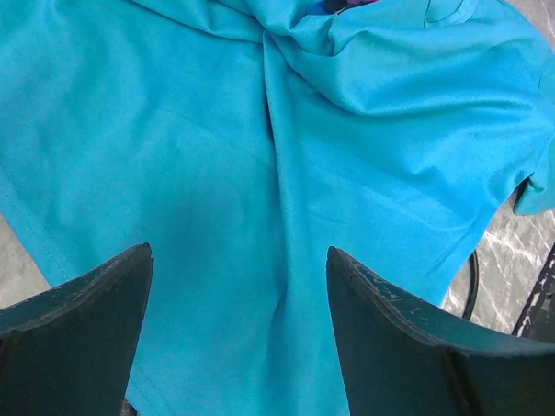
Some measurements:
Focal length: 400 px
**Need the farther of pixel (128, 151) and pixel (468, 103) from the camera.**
Of the pair pixel (128, 151) and pixel (468, 103), the one farther out is pixel (468, 103).

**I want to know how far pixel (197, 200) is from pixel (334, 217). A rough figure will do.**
In the real scene, pixel (197, 200) and pixel (334, 217) are separated by 4 inches, point to point.

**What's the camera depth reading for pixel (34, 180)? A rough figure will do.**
Pixel (34, 180) sits 10 inches from the camera.

